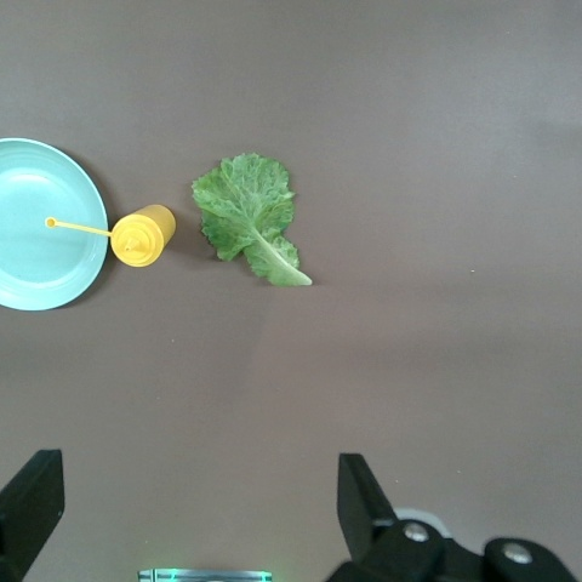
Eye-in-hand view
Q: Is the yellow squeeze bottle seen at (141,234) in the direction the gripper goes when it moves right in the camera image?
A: No
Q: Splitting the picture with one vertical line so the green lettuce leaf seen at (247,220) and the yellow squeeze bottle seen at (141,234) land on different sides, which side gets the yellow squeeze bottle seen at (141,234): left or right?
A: Left
